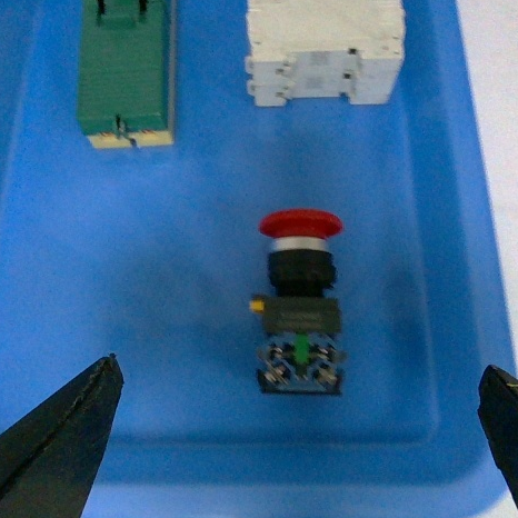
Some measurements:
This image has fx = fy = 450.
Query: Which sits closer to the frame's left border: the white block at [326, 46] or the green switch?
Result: the green switch
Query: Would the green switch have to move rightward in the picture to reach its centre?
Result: yes
